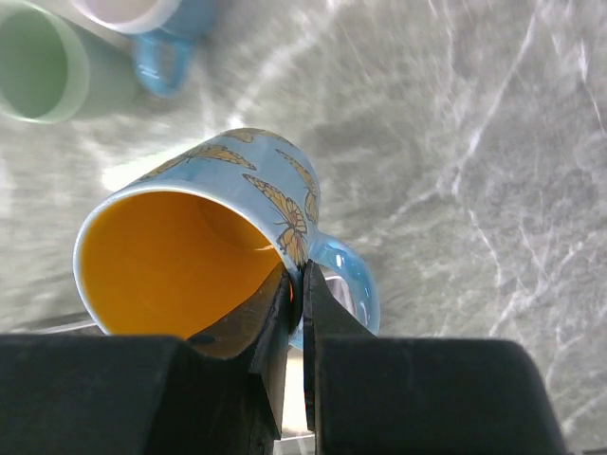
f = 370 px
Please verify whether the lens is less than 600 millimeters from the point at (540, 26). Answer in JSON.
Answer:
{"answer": true}
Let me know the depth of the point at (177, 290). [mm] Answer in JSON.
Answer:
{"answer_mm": 179}
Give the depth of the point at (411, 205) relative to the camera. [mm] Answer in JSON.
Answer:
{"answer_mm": 359}
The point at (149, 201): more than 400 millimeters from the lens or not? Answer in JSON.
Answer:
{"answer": false}
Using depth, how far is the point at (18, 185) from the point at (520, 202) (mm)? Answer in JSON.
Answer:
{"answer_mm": 512}
